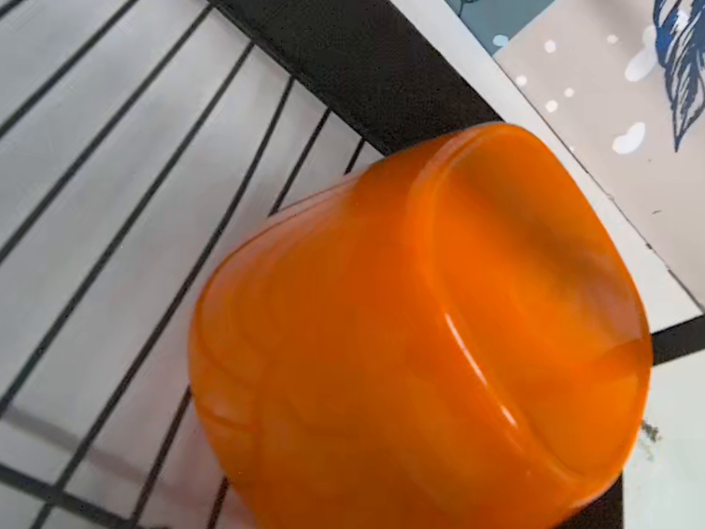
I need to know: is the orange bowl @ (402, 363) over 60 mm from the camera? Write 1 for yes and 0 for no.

1

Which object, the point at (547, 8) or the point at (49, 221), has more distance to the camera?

the point at (547, 8)

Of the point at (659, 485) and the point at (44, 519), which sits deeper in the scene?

the point at (659, 485)

